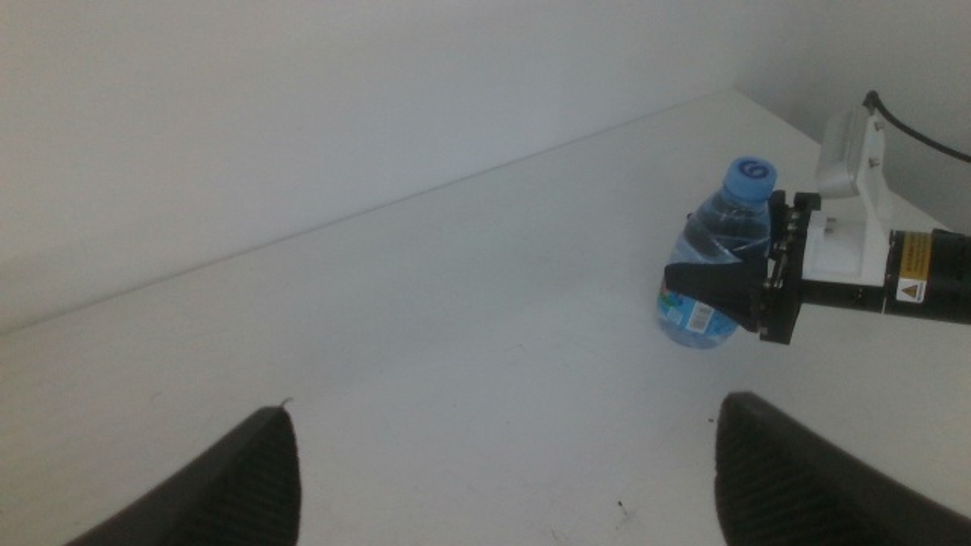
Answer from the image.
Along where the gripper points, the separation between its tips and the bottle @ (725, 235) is 14 in.
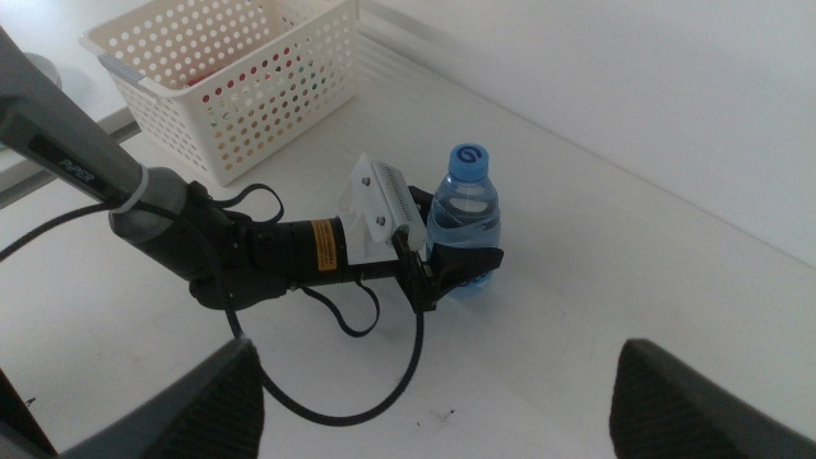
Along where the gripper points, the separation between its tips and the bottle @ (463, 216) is 14 in.
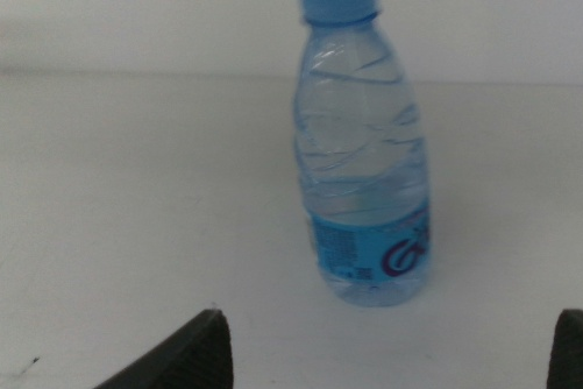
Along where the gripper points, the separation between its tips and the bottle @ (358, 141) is 5 in.
